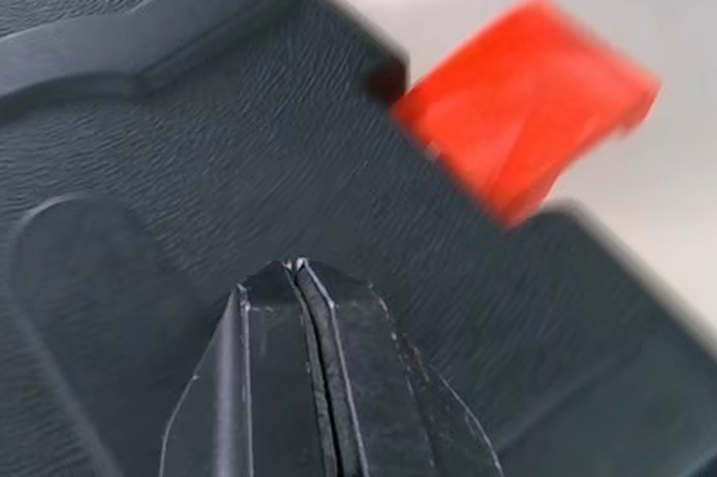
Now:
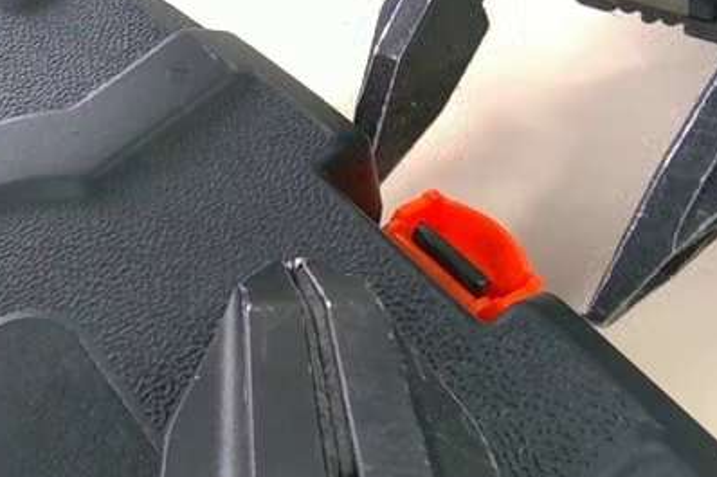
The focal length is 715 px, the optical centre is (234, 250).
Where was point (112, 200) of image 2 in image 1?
[162, 99]
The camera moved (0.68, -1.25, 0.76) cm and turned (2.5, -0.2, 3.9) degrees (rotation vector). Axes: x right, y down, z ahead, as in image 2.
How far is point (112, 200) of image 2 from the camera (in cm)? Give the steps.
Same point in image 1: (162, 99)
Lens distortion: small
Corrected for the turn = (162, 99) rotated by (-2.5, 0.2, -3.9) degrees = (156, 136)
Shift in y = 136 - 200 = -64 px
Pixels from centre = 136 - 250 = -114 px
Depth = (focal length * move down - pixels from centre * move ahead) / shift = (715 * (-1.25) - (-114) * 0.76) / (-64) = (-893.75 - (-86.64)) / (-64) = -807.11 / (-64) = 12.6 cm
